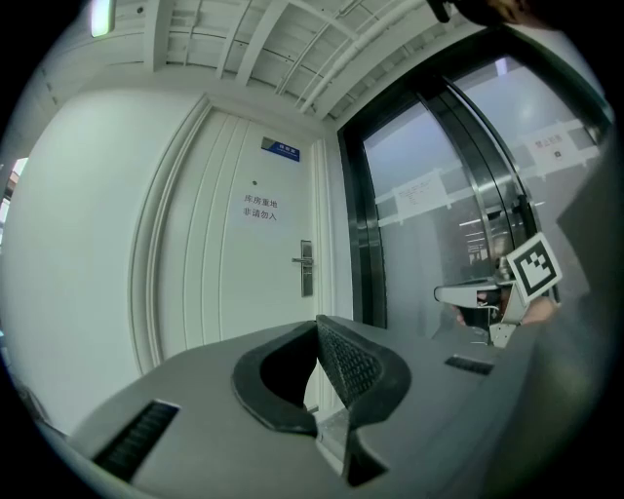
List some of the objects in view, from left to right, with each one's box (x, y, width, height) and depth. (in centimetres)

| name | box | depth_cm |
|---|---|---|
| white door | [158, 110, 159, 249] | 70.8 |
| white paper sign | [234, 192, 48, 32] | 76.1 |
| white paper sign | [393, 170, 56, 51] | 77.8 |

